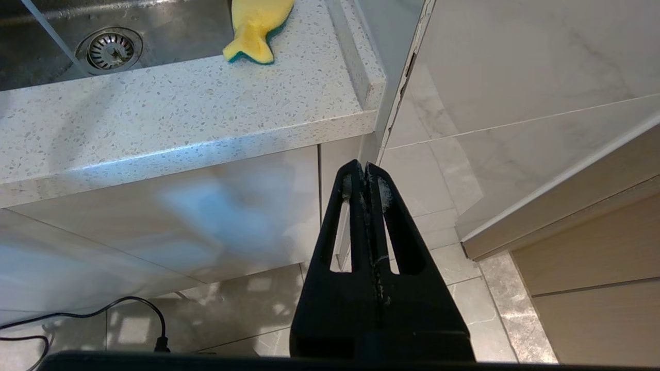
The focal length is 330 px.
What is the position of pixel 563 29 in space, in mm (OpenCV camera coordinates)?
(162, -111, 229)

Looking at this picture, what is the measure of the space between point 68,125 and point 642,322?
104.4 cm

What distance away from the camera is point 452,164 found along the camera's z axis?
0.430m

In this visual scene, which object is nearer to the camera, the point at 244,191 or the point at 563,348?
the point at 244,191

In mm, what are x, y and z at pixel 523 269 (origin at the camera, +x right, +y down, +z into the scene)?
(591, 249, 1017)

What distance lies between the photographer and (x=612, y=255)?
708mm

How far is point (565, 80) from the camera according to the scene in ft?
0.977

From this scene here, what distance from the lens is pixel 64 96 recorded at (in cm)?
30.6

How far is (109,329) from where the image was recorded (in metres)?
0.989

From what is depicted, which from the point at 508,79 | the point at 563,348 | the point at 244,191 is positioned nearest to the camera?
the point at 508,79

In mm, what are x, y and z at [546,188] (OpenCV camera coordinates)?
(440, 0, 675)

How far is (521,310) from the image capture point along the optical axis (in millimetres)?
1042

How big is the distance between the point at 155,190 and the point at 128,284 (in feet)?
1.783

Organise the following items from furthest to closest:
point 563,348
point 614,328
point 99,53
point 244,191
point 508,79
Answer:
point 563,348 > point 614,328 > point 99,53 > point 244,191 > point 508,79

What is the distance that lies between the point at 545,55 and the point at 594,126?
0.254 meters

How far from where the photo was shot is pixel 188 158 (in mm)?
298

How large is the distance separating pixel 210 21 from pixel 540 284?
1088 mm

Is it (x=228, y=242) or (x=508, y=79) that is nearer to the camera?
(x=508, y=79)

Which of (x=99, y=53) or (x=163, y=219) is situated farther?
(x=99, y=53)

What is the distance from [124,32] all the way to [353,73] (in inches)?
22.35

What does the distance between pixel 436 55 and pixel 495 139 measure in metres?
0.207

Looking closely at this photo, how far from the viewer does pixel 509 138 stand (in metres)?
0.396

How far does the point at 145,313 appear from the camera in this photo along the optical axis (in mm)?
1001
